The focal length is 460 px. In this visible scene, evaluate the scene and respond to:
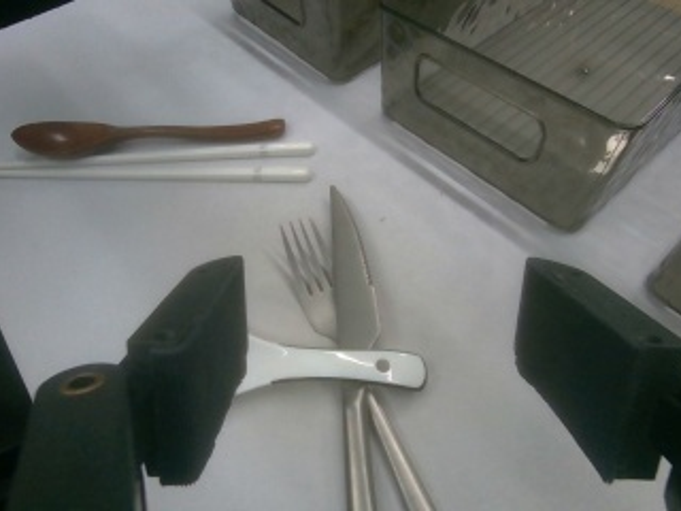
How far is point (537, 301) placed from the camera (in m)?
0.093

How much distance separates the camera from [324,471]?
0.197 meters

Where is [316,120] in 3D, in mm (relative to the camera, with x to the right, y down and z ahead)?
(-17, -93, 320)

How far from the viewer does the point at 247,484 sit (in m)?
0.197

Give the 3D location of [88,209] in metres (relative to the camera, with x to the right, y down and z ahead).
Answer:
(-0.159, -0.029, 0.292)

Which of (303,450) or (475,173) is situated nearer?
(303,450)

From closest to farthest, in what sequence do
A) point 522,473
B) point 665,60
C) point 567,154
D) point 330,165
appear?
point 522,473 < point 567,154 < point 330,165 < point 665,60

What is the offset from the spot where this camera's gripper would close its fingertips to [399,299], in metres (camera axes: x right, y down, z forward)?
(0.022, 0.016, 0.128)

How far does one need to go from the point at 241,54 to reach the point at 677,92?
297mm

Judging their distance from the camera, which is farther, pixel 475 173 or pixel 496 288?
pixel 475 173

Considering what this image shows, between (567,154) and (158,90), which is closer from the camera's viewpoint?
(567,154)

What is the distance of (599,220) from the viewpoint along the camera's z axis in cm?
25.7

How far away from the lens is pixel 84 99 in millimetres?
354

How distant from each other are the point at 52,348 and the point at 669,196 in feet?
1.144

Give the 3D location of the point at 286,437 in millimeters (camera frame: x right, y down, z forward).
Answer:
(-24, 81, 206)

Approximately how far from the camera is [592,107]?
0.304m

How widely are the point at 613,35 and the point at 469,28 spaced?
0.114 metres

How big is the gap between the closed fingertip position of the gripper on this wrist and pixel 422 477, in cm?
12.1

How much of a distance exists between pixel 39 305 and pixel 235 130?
0.157 metres

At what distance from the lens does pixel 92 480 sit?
0.049 meters

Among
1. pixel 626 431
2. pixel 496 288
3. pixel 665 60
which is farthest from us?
pixel 665 60

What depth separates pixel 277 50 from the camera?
36.9cm

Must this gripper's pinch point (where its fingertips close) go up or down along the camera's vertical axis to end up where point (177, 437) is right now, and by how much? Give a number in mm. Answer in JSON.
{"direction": "down", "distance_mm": 21}

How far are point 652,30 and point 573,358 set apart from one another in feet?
1.229

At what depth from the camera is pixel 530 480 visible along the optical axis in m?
0.189

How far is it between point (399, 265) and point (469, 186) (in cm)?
7.0

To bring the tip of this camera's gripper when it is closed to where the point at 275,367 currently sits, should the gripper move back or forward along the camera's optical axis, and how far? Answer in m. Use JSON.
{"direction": "forward", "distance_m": 0.097}
